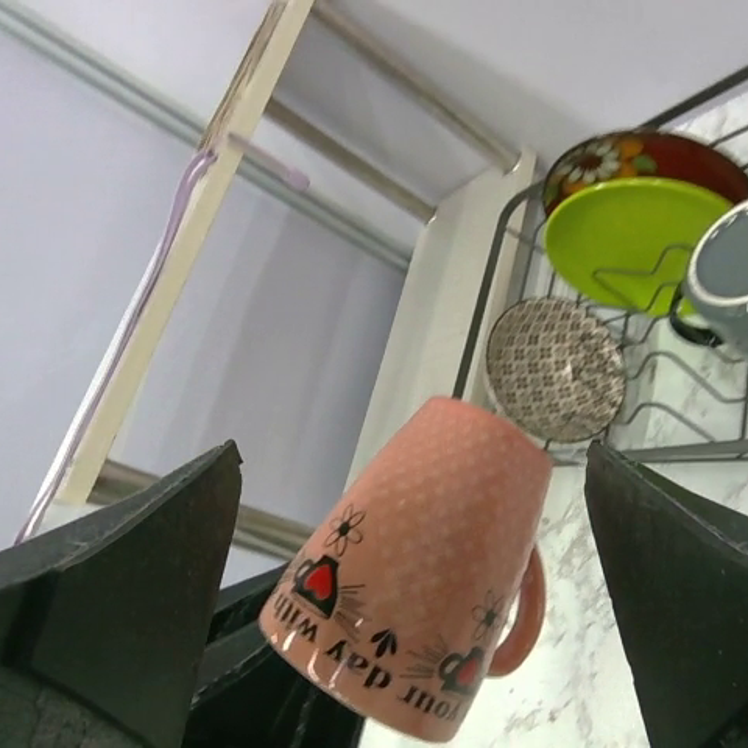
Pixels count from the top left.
- the cup width estimate (cm): 6
- depth of the cup (cm): 16
- length of the cup (cm): 9
